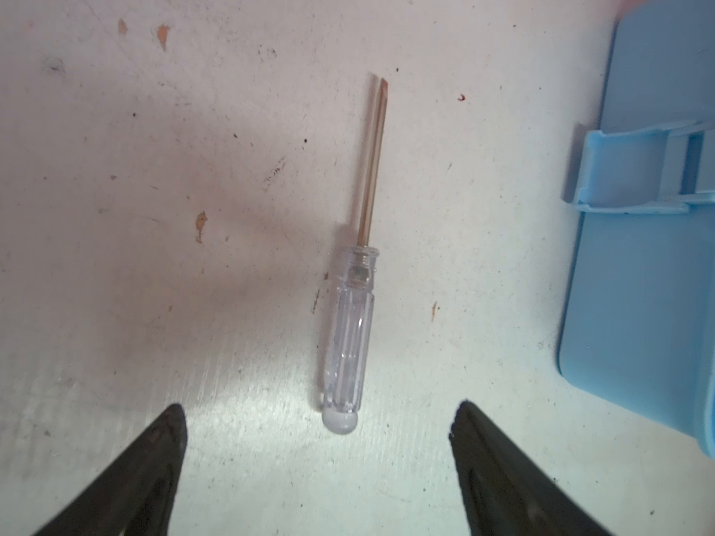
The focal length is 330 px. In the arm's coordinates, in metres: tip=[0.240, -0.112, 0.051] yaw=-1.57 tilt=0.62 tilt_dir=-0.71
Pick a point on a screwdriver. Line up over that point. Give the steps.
Screwdriver: pixel (344, 369)
Spot straight below the gripper: (267, 370)
Gap right in the image ≈ 0.032 m
Gap up in the image ≈ -0.001 m
Image right, in the arm's axes = (cos(yaw), sin(yaw)) = (cos(-1.57), sin(-1.57)) = (0.001, -1.000)
Image up, in the arm's axes = (-sin(yaw), cos(yaw)) = (1.000, 0.001)
Move = gap right × image right + gap up × image up = 0.032 × (0.001, -1.000) + (-0.001) × (1.000, 0.001) = (-0.001, -0.032) m
New position = tip + move = (0.240, -0.112) + (-0.001, -0.032) = (0.239, -0.144) m
Length of the move = √((-0.001)² + (-0.032)²) = 0.032 m
Lined up before moving (within 0.02 m)? 0.032 ≥ 0.02, so no
